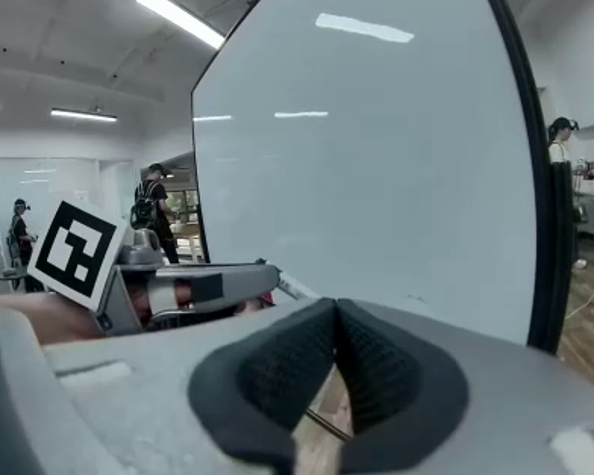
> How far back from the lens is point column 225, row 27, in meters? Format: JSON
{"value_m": 2.342}
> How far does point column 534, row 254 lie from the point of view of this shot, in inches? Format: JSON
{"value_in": 7.1}
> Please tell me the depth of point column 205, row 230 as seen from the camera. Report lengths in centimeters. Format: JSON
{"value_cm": 111.8}
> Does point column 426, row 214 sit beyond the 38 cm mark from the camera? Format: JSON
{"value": false}
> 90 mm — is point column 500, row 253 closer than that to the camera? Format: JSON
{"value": false}
